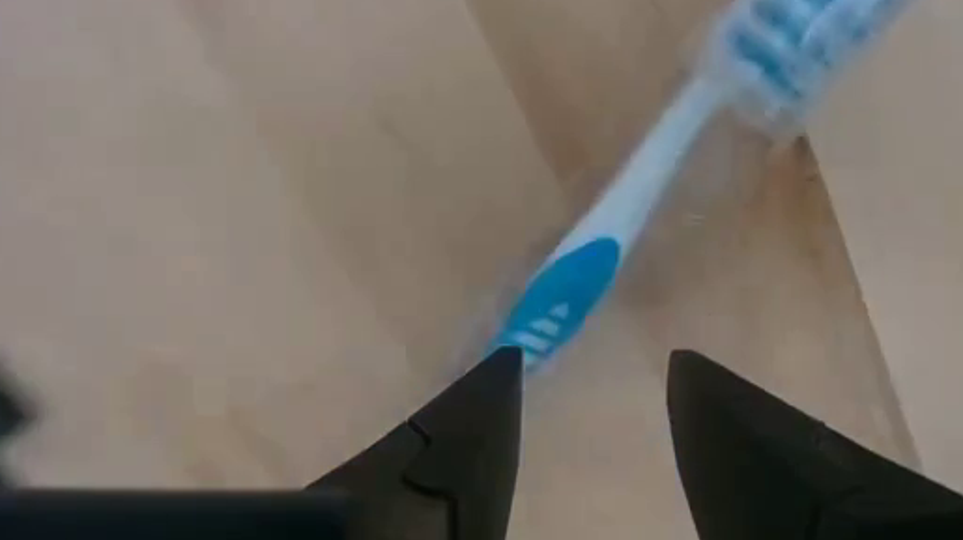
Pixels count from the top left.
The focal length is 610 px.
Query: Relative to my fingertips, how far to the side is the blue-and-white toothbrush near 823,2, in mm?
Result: 29 mm right or so.
